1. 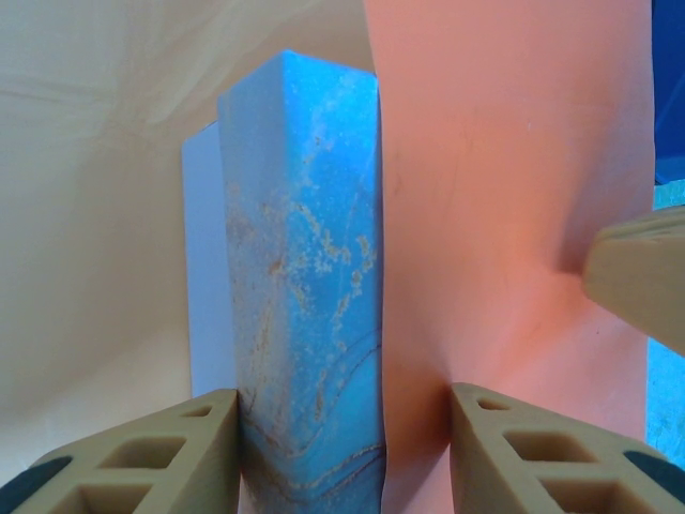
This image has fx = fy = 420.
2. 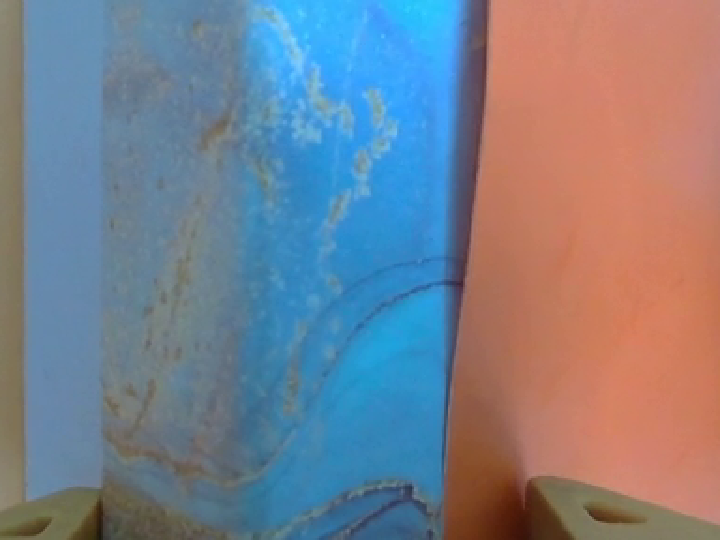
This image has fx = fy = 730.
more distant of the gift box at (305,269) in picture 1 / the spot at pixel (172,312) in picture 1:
spot at pixel (172,312) in picture 1
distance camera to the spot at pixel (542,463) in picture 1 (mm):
61
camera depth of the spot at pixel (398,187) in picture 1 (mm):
75
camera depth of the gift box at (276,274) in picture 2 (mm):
62
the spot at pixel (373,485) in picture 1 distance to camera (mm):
75
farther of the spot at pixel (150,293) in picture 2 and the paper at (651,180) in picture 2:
paper at (651,180) in picture 2
